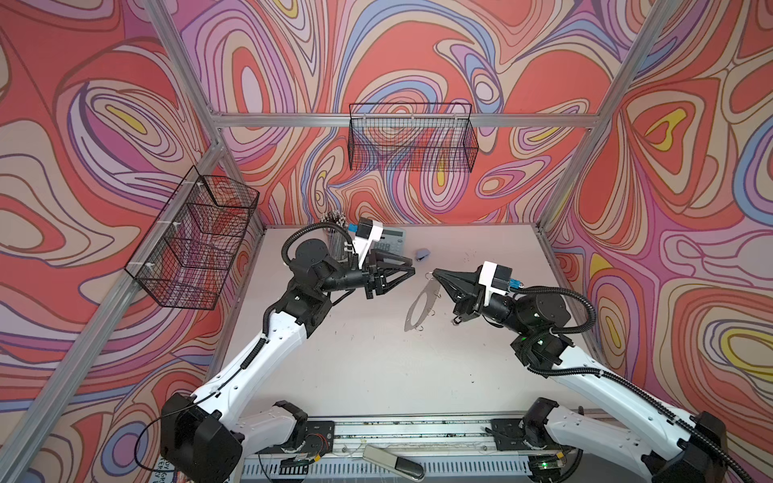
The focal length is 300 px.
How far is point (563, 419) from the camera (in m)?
0.618
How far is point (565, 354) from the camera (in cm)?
52.3
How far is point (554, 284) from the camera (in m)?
1.068
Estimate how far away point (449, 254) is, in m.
1.144
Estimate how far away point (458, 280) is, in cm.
55.1
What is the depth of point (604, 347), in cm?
94.8
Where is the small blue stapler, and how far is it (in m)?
(425, 252), 1.137 m
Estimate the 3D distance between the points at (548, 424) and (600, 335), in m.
0.489
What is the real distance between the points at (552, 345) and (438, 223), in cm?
80.5
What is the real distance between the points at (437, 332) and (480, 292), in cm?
43.6
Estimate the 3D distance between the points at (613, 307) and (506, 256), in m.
0.370
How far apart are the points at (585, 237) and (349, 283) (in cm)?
88.1
